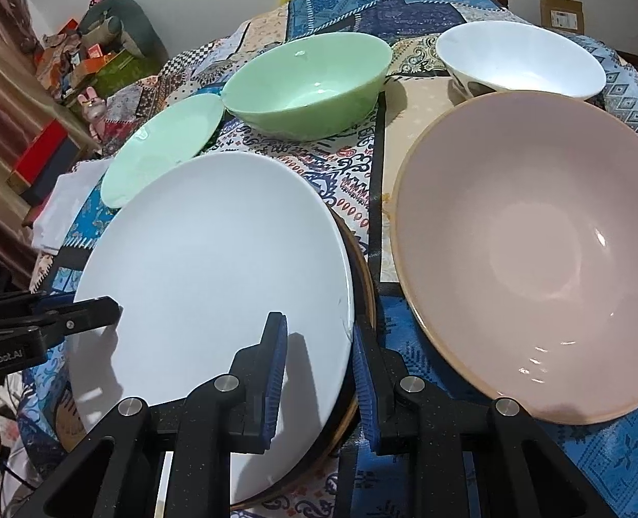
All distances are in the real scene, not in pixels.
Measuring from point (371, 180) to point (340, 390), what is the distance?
120 millimetres

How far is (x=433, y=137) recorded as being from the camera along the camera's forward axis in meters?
0.134

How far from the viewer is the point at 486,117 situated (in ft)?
0.437

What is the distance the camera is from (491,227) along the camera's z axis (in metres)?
0.150

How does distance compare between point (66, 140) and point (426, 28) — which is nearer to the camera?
point (426, 28)

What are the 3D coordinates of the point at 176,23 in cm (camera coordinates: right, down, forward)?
(-77.2, -127.2, 123.6)

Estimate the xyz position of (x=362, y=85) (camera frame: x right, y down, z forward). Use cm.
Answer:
(2.9, -11.3, 18.5)

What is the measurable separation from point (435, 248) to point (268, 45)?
0.695 m

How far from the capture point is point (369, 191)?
17.8 centimetres

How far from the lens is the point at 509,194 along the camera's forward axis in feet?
0.493

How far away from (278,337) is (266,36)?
0.791 m

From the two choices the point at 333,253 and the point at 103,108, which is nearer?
the point at 333,253

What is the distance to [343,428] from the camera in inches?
4.16

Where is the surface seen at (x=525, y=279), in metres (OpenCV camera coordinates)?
(0.102, 0.011, 0.132)

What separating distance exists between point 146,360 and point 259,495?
101mm

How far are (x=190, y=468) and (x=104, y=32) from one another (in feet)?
6.359

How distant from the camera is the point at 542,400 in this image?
3.13 inches

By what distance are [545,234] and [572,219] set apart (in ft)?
0.071

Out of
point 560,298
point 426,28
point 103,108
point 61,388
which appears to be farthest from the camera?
point 103,108

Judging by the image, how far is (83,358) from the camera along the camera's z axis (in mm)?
156

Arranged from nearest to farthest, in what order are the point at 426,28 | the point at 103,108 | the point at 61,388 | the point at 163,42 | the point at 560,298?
the point at 560,298 → the point at 61,388 → the point at 426,28 → the point at 103,108 → the point at 163,42

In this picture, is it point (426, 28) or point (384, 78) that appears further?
point (426, 28)

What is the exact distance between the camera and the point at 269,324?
0.111 metres
